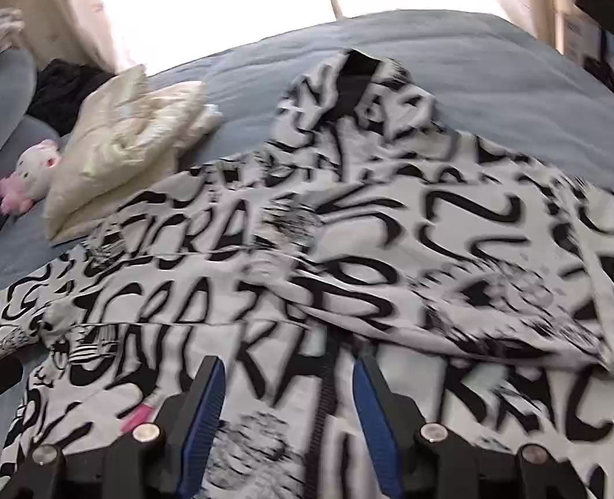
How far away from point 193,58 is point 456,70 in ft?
3.553

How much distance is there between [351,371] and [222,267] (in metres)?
0.190

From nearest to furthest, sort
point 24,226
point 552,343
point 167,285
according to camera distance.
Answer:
point 552,343
point 167,285
point 24,226

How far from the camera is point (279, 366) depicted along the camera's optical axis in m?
0.264

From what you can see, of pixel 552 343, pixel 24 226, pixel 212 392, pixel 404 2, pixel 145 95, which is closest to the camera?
pixel 212 392

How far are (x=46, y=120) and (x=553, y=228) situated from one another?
4.797 feet

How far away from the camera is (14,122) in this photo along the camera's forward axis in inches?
28.10

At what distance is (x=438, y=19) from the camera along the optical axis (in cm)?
85.3

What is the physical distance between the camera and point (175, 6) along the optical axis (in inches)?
42.15

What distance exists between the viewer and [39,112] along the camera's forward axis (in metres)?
0.971

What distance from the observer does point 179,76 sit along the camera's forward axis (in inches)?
40.84

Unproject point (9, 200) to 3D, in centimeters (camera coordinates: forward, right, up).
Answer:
(66.0, -74.9, 14.1)

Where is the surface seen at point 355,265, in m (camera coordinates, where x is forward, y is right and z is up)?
(0.322, 0.044, -0.014)

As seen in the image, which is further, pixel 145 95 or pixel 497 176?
pixel 145 95

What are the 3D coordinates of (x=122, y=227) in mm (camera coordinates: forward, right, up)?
(449, -257, 34)

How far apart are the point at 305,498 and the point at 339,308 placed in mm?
147

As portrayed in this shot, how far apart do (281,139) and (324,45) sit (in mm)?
545

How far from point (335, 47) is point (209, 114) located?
441 millimetres

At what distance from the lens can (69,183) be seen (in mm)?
454

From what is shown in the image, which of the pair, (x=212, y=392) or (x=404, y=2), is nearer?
(x=212, y=392)

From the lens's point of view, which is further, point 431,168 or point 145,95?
point 145,95

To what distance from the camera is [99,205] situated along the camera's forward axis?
48.9 centimetres

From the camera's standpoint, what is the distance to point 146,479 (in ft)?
0.191
